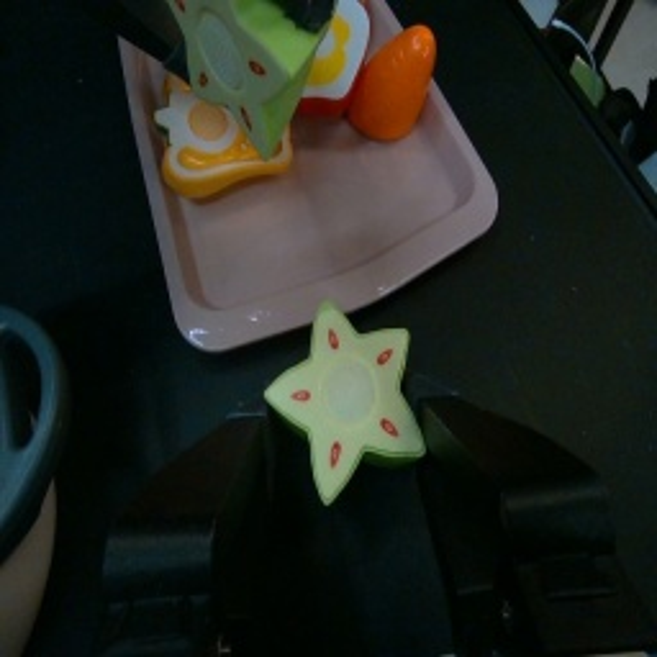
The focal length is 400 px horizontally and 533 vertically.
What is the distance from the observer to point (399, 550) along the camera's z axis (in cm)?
14.3

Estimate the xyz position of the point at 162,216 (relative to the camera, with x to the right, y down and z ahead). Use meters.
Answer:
(-0.074, -0.038, 0.177)

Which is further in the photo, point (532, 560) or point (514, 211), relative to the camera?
point (514, 211)

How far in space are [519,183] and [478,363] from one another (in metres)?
0.083

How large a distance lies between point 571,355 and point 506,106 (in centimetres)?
11.5

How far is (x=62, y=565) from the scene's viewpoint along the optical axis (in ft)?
0.452

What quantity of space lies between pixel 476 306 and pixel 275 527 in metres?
0.109

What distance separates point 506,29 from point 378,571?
9.83 inches

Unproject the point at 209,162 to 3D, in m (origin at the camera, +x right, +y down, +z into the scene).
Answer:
(-0.053, -0.055, 0.176)

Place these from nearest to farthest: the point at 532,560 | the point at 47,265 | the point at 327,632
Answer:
the point at 532,560 < the point at 327,632 < the point at 47,265

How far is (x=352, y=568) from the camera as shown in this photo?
14.1 centimetres

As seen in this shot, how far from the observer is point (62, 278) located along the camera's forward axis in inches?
6.99

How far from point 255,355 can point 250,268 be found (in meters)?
0.032

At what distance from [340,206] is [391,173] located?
31mm

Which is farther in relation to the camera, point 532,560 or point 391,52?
point 391,52

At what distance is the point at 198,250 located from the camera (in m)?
0.183

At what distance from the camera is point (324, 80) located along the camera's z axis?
7.71 inches

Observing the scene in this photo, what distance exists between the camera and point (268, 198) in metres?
0.194

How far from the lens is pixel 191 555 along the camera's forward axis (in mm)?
69

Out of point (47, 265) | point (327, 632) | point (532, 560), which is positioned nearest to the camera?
point (532, 560)

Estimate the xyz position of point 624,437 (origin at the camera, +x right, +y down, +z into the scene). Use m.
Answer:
(0.119, 0.032, 0.160)

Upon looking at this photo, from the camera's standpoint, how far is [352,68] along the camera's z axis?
0.198m

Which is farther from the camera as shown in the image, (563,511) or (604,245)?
(604,245)
